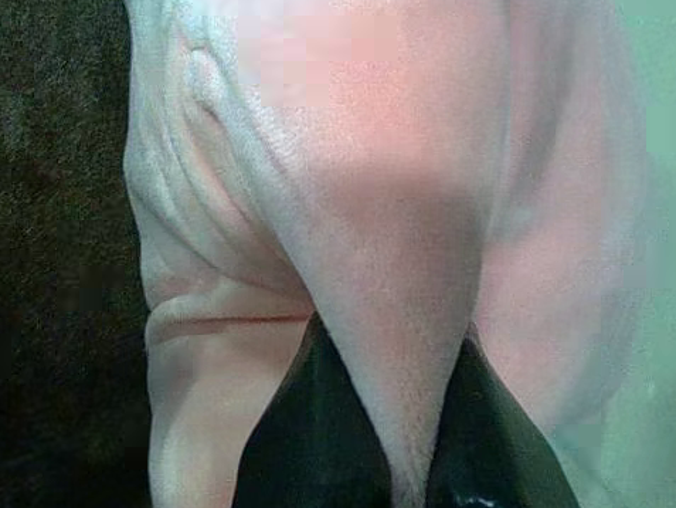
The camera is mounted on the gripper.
**From the camera, how far is point (475,383) in m? Number only.**
0.064

**Estimate the distance between the camera and the pink fabric located at (372,138). In m, please. Number only.**
0.071

**Less than 0.1 metres from the camera: is that where point (389,267) is? Yes or no?**
yes

